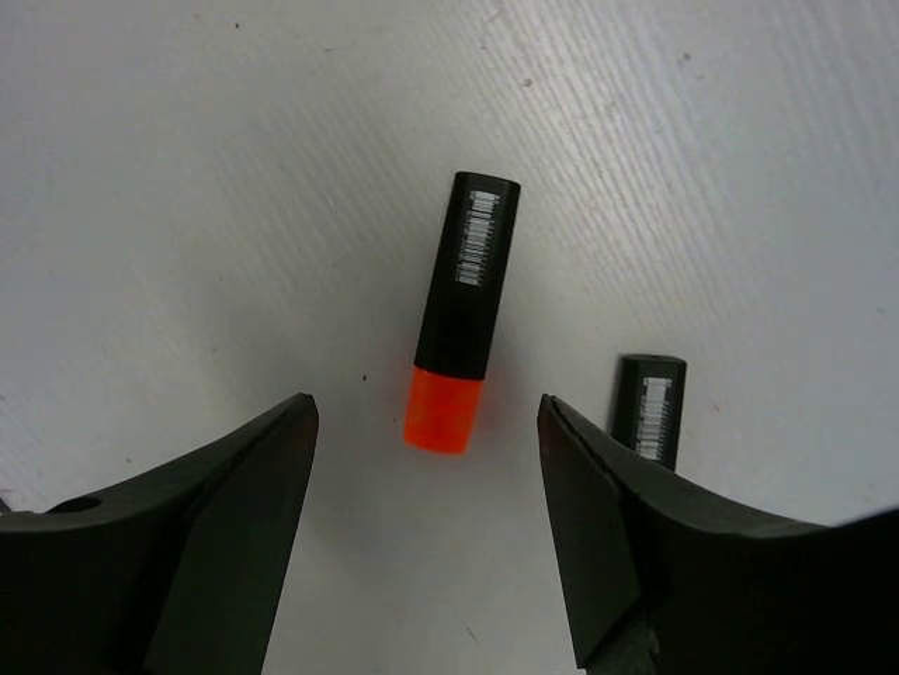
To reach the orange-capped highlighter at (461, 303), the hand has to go right.
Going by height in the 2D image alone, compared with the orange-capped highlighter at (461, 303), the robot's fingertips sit lower.
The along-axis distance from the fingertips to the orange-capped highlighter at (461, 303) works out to 5.7 centimeters.
